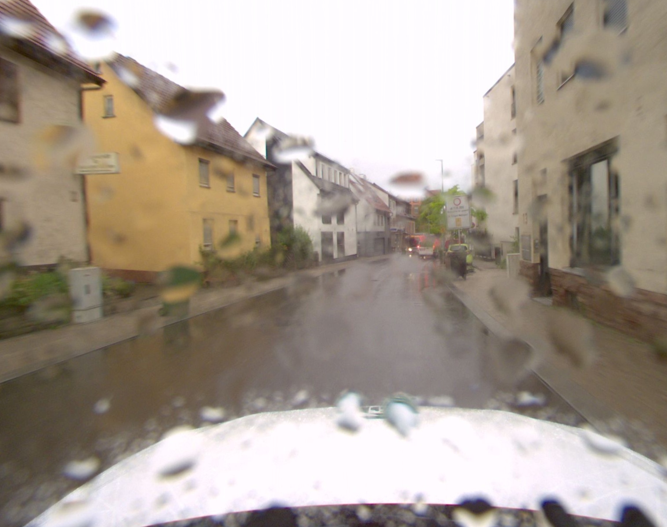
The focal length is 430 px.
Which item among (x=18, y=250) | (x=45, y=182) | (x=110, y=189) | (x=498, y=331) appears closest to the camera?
(x=498, y=331)

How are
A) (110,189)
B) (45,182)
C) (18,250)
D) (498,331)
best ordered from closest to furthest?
(498,331)
(18,250)
(45,182)
(110,189)

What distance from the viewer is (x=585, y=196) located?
804 centimetres

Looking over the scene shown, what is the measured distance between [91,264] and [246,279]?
8.84 meters

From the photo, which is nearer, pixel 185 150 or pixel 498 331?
pixel 498 331

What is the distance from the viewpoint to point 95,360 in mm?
9615

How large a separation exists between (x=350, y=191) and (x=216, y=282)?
26.9 meters

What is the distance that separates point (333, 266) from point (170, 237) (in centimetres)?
1568

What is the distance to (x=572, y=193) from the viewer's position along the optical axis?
8566 millimetres

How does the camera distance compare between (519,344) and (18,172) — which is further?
(18,172)

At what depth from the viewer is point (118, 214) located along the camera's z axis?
17.6 meters

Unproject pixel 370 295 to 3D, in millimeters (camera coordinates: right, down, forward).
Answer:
(1197, 934, 12929)

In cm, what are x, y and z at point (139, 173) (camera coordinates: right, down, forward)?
(-746, -351, 1732)

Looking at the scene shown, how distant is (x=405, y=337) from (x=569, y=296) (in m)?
3.89

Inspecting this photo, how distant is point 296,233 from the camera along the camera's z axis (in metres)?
28.4

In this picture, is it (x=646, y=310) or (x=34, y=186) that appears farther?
(x=34, y=186)

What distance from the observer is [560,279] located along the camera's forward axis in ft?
29.0

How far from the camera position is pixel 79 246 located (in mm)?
11236

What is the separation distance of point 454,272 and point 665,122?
12461 mm

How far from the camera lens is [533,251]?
10.7 m

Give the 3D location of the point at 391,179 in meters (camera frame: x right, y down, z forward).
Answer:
(3.03, -4.18, 21.01)

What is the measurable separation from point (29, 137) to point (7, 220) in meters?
1.91

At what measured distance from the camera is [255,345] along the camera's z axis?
22.8 ft
